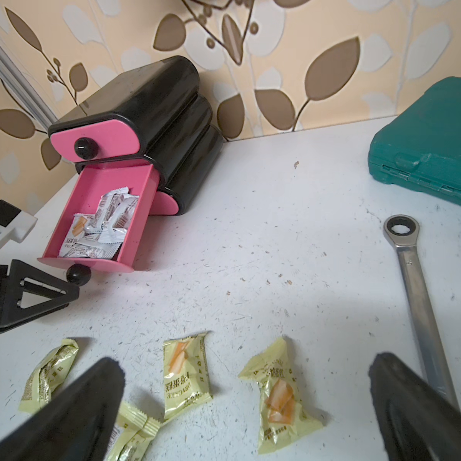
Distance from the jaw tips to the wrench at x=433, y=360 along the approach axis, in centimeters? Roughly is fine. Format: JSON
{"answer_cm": 9}
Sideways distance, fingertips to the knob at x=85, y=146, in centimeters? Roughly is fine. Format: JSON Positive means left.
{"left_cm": 24}
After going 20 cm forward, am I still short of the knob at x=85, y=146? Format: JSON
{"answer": true}
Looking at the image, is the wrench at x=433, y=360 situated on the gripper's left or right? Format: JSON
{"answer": "right"}
